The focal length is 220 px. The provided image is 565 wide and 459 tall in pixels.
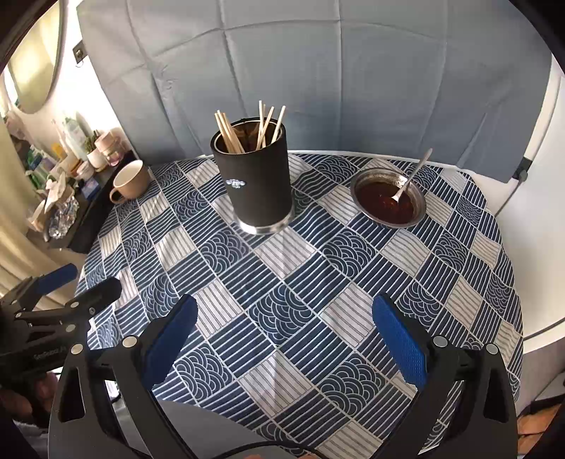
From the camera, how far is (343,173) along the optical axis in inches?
17.51

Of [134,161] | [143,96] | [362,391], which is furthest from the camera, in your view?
[134,161]

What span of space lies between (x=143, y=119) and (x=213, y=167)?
24.7cm

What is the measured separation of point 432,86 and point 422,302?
1.338ft

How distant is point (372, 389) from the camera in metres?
0.217

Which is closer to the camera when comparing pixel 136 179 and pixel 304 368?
pixel 304 368

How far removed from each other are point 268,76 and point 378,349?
1.621ft

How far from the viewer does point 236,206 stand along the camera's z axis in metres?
0.348

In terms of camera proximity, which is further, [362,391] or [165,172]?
[165,172]

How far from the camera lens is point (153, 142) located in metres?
0.489

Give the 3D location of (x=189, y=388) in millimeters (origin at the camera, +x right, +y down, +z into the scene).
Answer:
(-136, 226, 237)

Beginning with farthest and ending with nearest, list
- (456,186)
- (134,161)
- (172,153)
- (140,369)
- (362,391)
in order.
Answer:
(172,153)
(134,161)
(456,186)
(362,391)
(140,369)

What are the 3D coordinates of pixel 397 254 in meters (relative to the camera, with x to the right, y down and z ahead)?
(0.194, 0.034, 0.326)

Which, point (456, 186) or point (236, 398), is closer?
point (236, 398)

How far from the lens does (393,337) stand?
81mm

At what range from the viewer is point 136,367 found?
5.2cm

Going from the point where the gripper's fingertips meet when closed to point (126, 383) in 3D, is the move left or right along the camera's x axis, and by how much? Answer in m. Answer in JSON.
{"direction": "left", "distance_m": 0.051}

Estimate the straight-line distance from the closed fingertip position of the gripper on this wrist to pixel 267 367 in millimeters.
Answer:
192

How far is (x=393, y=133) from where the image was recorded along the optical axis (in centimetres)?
40.0

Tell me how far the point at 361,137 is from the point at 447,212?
25.3cm

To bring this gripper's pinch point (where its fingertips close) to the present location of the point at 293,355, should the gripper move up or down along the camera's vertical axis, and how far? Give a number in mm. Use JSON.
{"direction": "down", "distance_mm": 127}

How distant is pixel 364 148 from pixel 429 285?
33.1 centimetres

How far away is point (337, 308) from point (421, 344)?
0.239 meters

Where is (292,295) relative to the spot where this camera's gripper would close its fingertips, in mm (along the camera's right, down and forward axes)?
(15, 54, 180)

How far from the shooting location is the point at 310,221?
37.9 centimetres

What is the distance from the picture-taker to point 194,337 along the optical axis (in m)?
0.283

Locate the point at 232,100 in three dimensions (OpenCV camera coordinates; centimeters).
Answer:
(-10.4, -28.0, 38.5)
